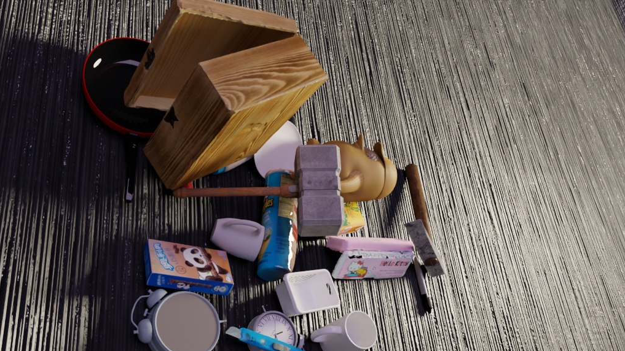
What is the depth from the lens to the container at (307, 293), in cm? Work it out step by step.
Opposite edges: (278, 298), (335, 286)
Actual size parallel to the image plane ≈ 11.4 cm
Apparent size = √((335 - 278)² + (298 - 286)²) = 58 px
Focal length ≈ 560 px
Distance from the camera = focal length · actual size / apparent size = 560 · 11.4 / 58 = 110.1 cm
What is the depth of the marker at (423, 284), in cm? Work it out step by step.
Opposite edges: (414, 257), (429, 312)
Actual size parallel to the image plane ≈ 13.1 cm
Apparent size = √((429 - 414)² + (312 - 257)²) = 57 px
Distance from the camera = focal length · actual size / apparent size = 560 · 13.1 / 57 = 128.7 cm
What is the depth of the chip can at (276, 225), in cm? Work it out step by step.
Opposite edges: (285, 170), (274, 280)
Actual size parallel to the image plane ≈ 22.4 cm
Apparent size = √((285 - 274)² + (280 - 170)²) = 111 px
Distance from the camera = focal length · actual size / apparent size = 560 · 22.4 / 111 = 113.0 cm
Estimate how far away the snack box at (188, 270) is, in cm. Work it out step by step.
Opposite edges: (144, 263), (232, 274)
Actual size parallel to the image plane ≈ 15.8 cm
Apparent size = √((232 - 144)² + (274 - 263)²) = 89 px
Distance from the camera = focal length · actual size / apparent size = 560 · 15.8 / 89 = 99.4 cm
